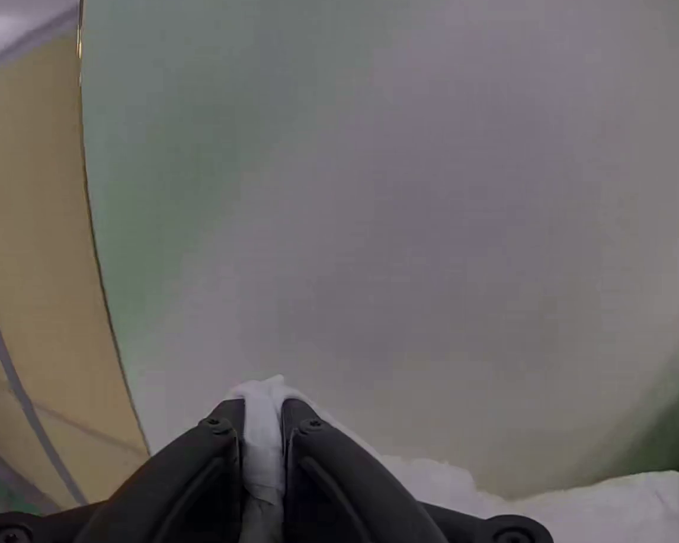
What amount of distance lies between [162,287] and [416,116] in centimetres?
28.2

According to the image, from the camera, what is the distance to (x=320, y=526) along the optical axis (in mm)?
69

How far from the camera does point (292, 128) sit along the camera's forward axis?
0.795 feet

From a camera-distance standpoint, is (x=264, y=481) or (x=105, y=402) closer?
(x=264, y=481)

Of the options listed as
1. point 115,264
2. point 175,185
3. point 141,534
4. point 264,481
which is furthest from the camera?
point 115,264

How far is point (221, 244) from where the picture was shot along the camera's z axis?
0.925ft

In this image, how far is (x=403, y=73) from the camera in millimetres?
221

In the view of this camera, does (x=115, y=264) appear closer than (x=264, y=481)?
No

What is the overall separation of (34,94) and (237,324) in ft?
1.226

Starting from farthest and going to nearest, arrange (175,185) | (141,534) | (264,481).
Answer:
(175,185), (264,481), (141,534)

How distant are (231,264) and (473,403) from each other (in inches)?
10.60

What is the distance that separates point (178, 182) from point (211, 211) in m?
0.042

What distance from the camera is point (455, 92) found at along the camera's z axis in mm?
222

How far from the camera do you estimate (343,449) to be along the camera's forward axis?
0.261ft

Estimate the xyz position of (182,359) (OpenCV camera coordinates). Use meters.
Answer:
(-0.170, 0.101, 0.336)

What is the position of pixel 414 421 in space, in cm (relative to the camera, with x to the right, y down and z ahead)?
(8.2, 15.2, 32.5)

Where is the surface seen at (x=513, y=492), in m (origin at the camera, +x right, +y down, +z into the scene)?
(0.244, 0.282, 0.349)

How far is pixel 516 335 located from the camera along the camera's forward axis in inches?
11.04

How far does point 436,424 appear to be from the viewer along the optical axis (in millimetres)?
323

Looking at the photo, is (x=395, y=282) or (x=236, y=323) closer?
(x=395, y=282)

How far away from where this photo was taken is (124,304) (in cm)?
32.1

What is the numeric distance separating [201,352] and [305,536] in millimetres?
289

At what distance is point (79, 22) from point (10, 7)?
203 mm
